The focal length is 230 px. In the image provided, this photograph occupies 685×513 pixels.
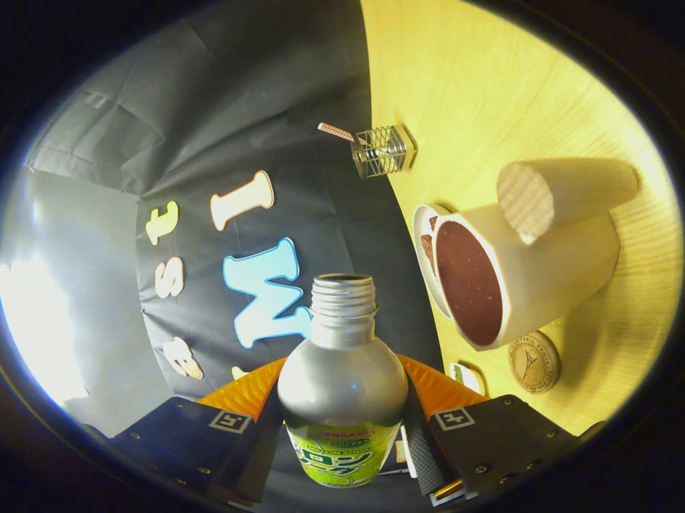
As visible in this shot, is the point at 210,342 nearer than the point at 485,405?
No

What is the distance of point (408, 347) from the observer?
23.41 inches

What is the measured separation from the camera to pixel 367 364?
0.093 m

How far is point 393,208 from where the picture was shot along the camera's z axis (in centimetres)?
65.7

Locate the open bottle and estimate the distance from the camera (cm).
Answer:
(342, 385), 8.4 cm

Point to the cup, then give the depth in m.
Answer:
[523,273], 0.062 m

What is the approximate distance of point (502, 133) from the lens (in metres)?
0.134

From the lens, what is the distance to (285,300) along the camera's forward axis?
2.199ft

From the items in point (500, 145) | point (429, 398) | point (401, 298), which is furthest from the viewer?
point (401, 298)

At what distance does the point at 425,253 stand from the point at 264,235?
0.530 meters

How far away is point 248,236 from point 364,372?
747 millimetres

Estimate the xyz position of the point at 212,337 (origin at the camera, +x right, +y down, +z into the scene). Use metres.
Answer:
(-0.480, 0.337, 0.720)

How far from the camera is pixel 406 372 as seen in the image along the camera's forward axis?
4.36 inches

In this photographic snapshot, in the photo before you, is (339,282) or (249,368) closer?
(339,282)

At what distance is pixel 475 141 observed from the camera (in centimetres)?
18.0

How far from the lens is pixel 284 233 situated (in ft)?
2.352

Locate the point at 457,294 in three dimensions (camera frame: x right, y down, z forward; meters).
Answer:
(0.065, 0.024, 0.119)

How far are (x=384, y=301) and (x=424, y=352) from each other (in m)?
0.213

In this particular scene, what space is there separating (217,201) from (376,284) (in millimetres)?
699
